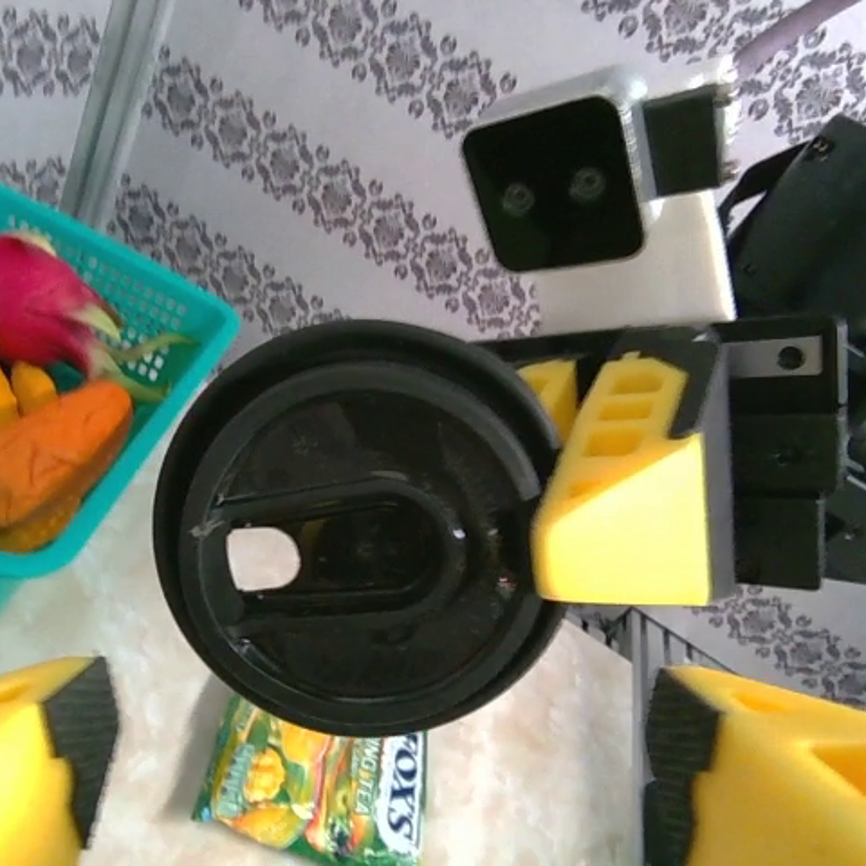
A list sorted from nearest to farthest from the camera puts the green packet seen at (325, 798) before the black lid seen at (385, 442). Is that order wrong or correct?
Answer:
wrong
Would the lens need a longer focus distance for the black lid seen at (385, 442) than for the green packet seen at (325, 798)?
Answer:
no
